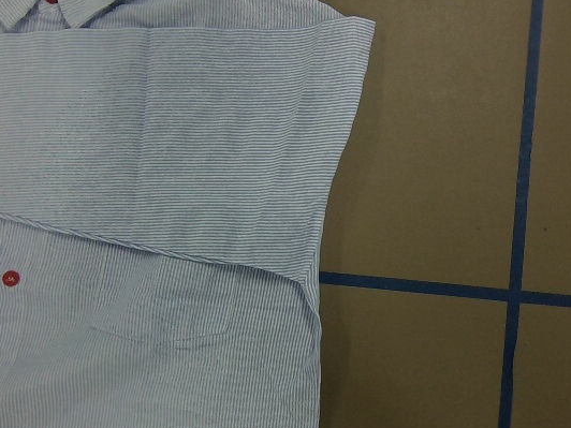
### From this vantage point, how far off is the point at (315,123) (inches)? Digits only.
15.8

### Work out how far the folded shoulder at (330,101) is from the camera's viewpoint. (Unit: inches) Digits only.
15.8

### What distance is the point at (487,203) from the camera at (inches)? Digits only.
15.9

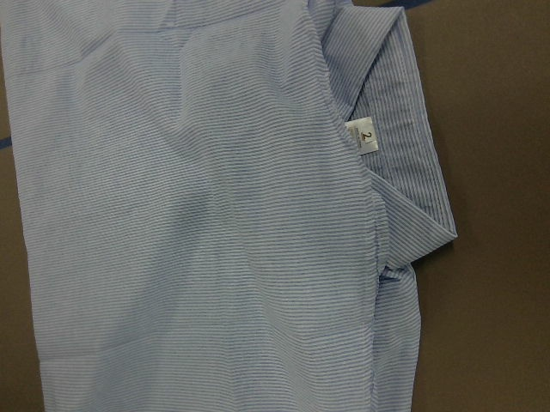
### From this vantage point, how far off is the point at (135,236) (inches)? Digits only.
13.4

### Work out how far the point at (466,108) is from the camera's viewpoint. (Unit: inches) Digits only.
10.6

### What distance is the white tag at (367,138) from the camera at (inches)? Digits only.
11.4

